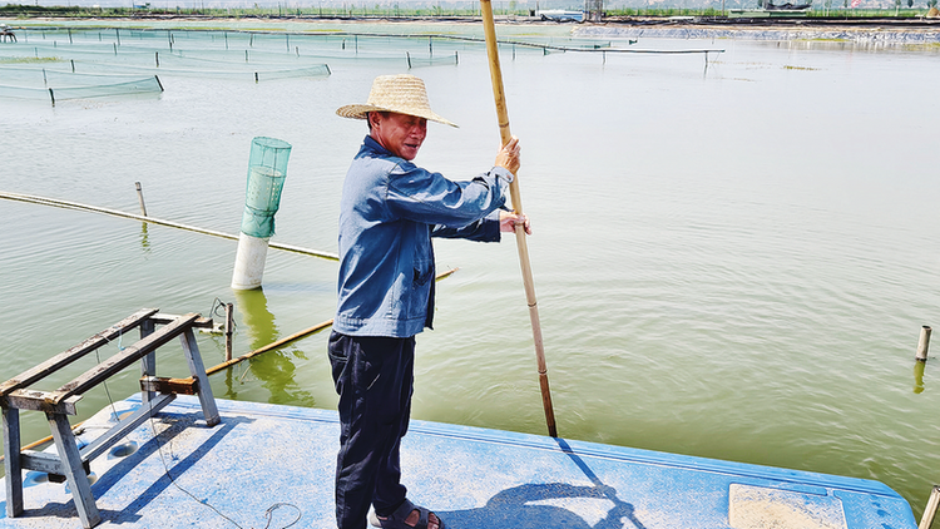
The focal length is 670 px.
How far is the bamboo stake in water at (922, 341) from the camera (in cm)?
567.2
